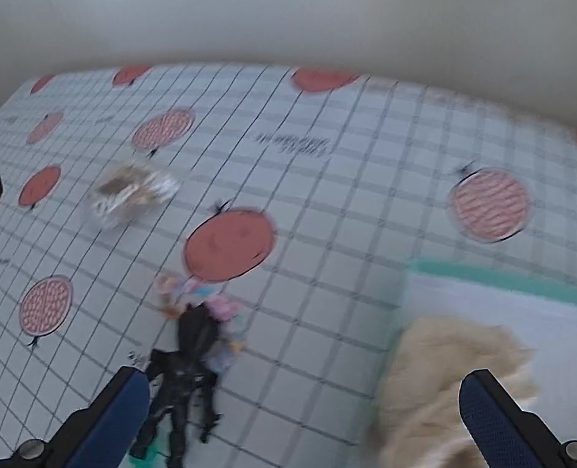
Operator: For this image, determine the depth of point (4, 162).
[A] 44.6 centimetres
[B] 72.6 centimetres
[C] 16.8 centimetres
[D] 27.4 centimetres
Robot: A
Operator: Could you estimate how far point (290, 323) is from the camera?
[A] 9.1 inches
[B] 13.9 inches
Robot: A
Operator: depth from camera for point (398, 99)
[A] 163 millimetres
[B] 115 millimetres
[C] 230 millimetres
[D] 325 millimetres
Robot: D
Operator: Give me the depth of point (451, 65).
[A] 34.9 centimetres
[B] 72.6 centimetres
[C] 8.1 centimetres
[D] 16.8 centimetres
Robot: A
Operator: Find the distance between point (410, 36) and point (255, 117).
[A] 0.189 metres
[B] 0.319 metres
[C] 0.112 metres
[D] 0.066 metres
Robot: A
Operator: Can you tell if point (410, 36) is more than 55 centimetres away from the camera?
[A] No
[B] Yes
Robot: A
